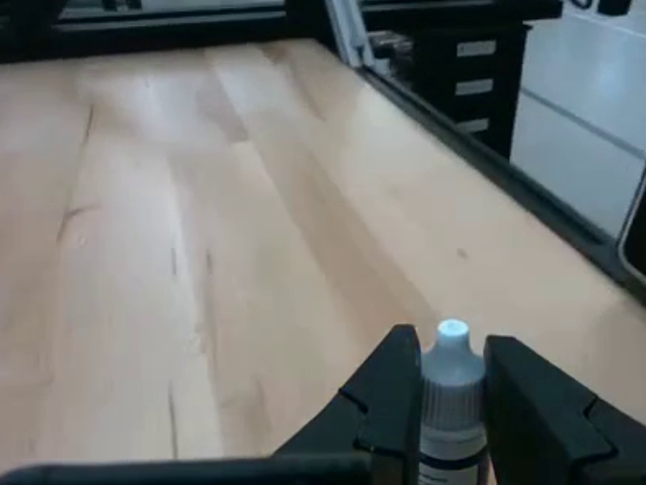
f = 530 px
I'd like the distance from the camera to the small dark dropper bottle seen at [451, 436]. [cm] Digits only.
9.4
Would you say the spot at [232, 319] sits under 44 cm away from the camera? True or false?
True
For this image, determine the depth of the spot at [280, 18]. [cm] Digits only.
48.9
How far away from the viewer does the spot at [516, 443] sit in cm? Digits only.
7.6
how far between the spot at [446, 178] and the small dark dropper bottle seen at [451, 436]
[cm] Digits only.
17.7
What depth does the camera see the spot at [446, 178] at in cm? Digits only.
25.4
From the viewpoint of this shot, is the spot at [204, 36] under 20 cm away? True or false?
False
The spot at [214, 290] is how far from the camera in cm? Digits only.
19.4
